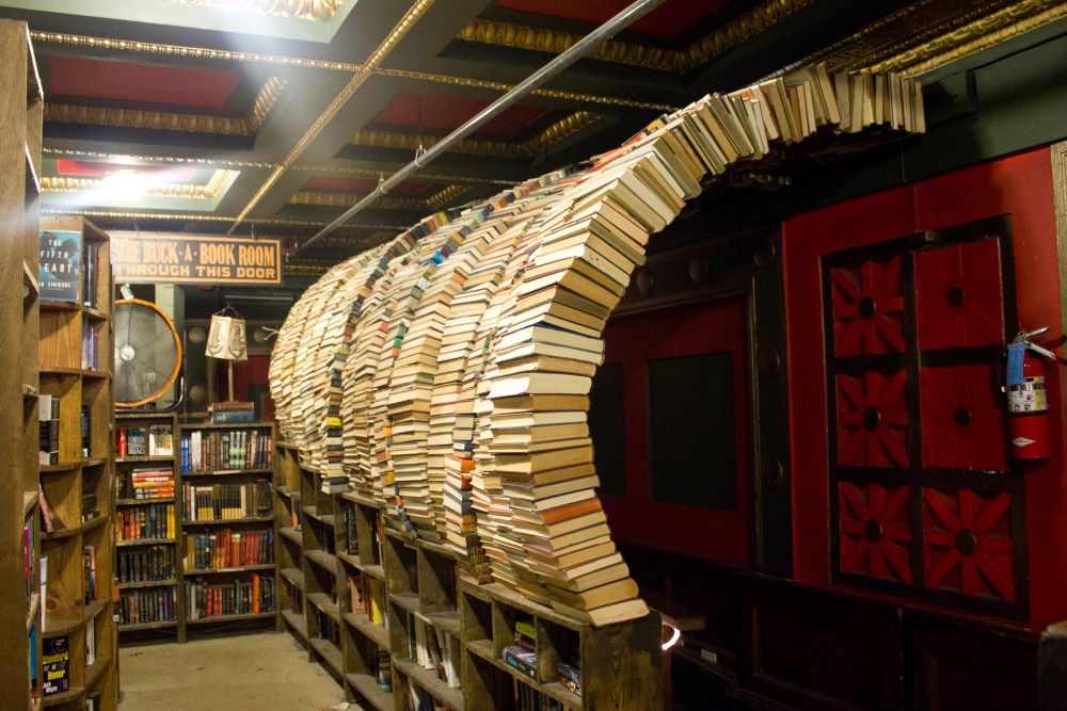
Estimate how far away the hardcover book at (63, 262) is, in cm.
432.0
